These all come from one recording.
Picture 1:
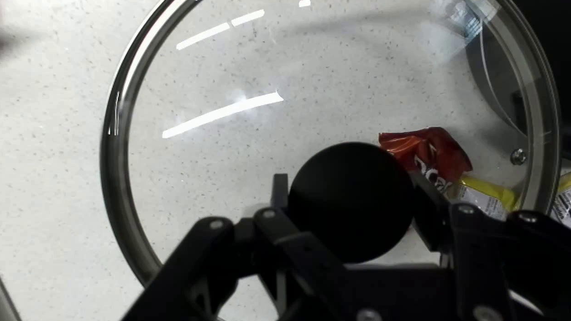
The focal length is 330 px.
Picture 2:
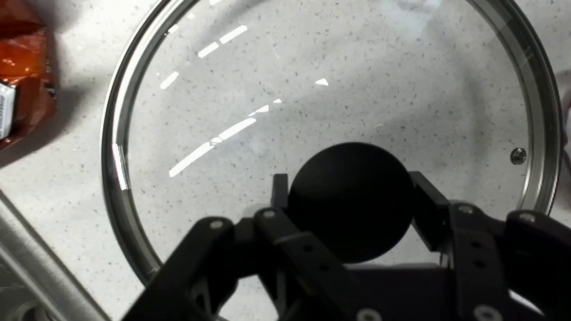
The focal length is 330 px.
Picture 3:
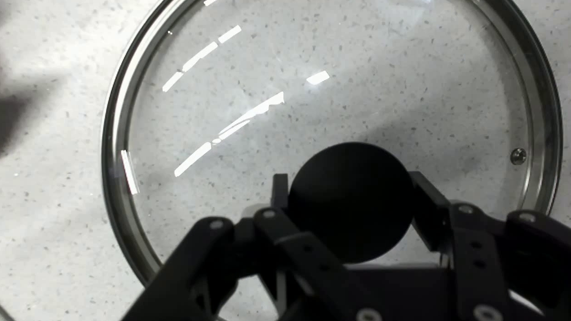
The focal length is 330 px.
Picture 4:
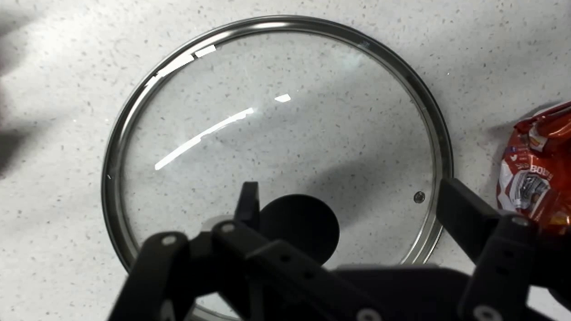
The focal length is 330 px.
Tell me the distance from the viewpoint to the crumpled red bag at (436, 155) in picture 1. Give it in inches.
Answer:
11.8
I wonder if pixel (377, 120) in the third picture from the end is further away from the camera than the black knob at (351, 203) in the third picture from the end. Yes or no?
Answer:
Yes.
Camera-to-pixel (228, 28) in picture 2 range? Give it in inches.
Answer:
9.6
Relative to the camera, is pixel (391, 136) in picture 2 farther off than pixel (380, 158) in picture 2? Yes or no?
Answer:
Yes.
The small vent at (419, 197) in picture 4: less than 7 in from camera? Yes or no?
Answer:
No.
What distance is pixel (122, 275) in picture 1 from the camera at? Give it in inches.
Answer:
15.7
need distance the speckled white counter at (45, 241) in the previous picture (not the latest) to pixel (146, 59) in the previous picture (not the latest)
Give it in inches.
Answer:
5.9
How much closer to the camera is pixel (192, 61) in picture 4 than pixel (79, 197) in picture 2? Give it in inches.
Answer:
1.8
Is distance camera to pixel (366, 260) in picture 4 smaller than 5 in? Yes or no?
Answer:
No.
